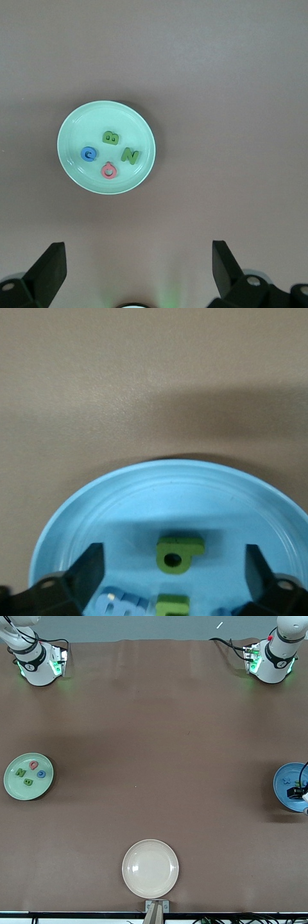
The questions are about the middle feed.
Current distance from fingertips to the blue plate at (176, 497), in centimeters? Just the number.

4.1

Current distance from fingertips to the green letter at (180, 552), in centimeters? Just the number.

0.6

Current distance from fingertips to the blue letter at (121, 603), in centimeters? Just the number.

5.7

